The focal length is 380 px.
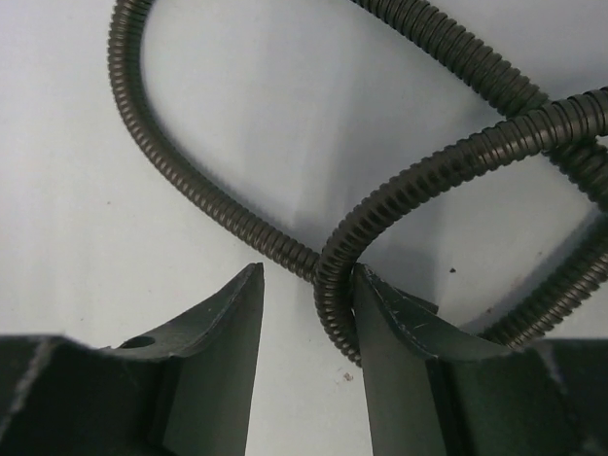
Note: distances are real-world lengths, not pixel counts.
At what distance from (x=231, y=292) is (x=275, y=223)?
0.252ft

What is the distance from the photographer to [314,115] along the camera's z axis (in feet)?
0.556

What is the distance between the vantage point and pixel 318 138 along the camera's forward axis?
0.559 feet

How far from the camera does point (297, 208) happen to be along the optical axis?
0.179 meters

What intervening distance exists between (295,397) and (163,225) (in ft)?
0.378

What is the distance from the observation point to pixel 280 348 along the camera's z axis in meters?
0.193

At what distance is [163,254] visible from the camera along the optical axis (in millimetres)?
212

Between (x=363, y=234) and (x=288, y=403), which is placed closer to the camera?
(x=363, y=234)

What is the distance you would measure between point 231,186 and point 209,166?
16mm

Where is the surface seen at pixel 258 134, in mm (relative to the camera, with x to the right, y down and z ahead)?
(-22, -44, 181)

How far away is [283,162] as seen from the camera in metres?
0.178

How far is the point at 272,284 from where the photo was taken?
18.9 cm

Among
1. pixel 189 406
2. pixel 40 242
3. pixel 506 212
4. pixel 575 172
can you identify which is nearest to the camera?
pixel 189 406

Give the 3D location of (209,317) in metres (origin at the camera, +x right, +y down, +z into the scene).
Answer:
(-0.023, 0.022, 0.092)

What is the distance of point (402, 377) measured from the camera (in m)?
0.069

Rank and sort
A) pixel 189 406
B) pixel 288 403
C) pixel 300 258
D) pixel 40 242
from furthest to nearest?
1. pixel 40 242
2. pixel 288 403
3. pixel 300 258
4. pixel 189 406

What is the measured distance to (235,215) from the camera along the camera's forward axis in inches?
7.18

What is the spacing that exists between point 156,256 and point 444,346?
181 millimetres

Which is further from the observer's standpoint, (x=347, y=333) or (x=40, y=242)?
(x=40, y=242)

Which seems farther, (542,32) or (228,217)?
(228,217)

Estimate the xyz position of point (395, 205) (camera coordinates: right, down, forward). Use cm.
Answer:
(3.2, -0.8, 13.2)

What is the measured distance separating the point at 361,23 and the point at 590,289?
0.437 feet

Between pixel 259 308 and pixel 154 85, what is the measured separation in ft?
0.449
